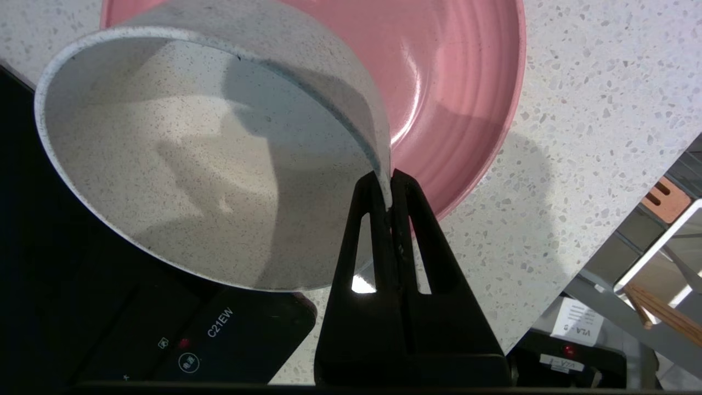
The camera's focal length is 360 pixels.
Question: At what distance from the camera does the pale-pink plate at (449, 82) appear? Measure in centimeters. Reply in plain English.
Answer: The distance from the camera to the pale-pink plate at (449, 82) is 17.7 centimeters.

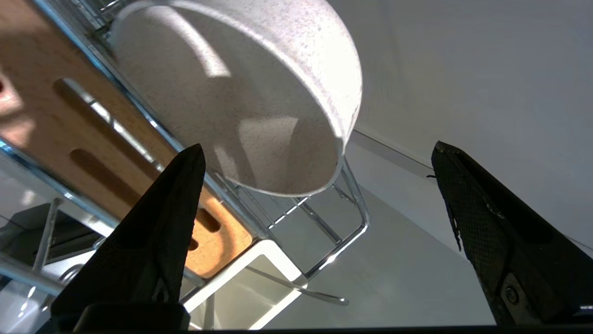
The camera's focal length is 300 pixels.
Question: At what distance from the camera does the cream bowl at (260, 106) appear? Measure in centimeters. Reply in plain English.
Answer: The distance from the camera to the cream bowl at (260, 106) is 18.3 centimeters.

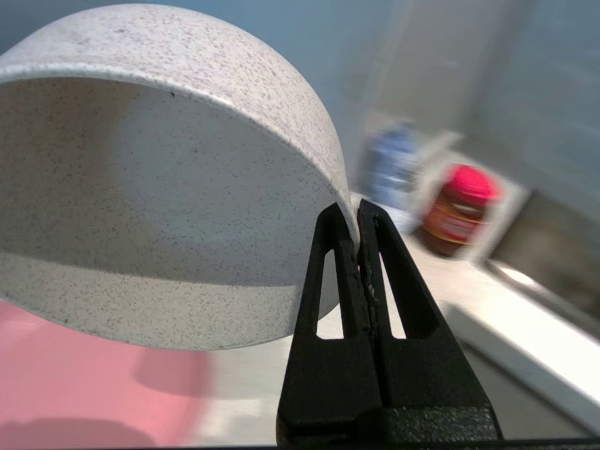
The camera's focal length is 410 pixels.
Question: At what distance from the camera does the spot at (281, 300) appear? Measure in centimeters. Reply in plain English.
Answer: The distance from the camera to the spot at (281, 300) is 18.8 centimeters.

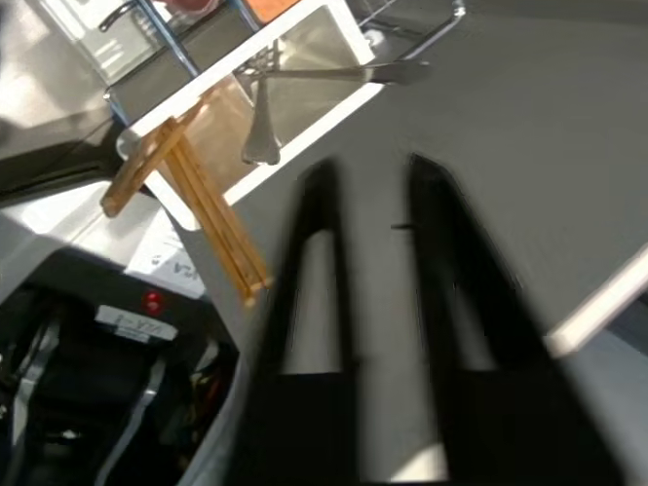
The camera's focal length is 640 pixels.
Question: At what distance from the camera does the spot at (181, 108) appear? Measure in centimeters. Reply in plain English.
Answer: The distance from the camera to the spot at (181, 108) is 36.3 centimeters.

